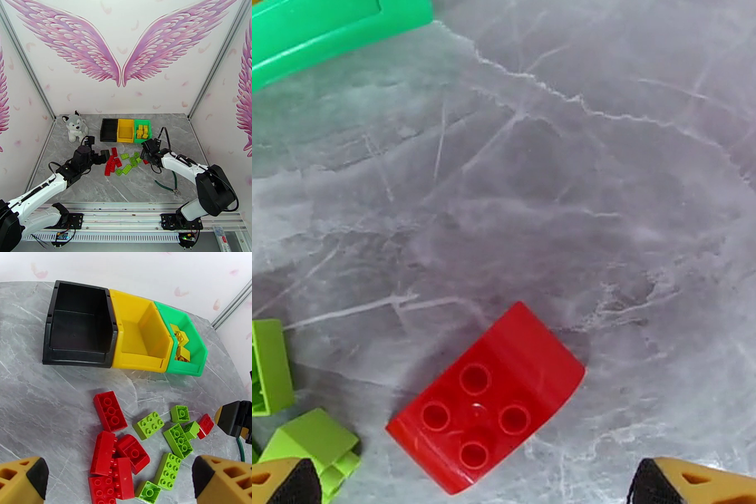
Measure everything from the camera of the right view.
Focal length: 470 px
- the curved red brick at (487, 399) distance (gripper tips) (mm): 42
